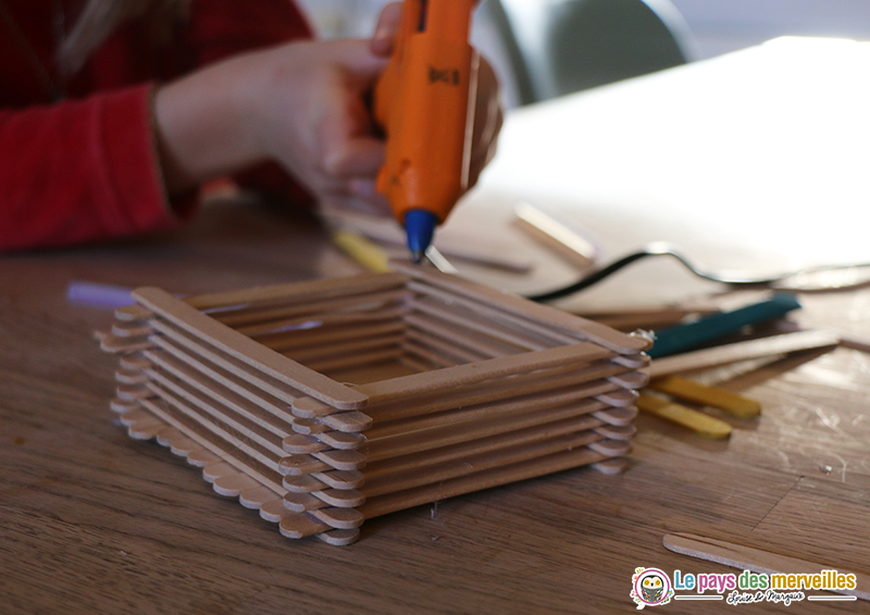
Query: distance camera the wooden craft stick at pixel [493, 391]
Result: I'd say 32.3 cm.
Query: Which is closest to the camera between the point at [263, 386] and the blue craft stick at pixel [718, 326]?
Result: The point at [263, 386] is in front.
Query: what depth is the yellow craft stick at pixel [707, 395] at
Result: Estimated at 39.2 cm.
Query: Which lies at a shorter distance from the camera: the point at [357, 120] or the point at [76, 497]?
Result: The closer one is the point at [76, 497].
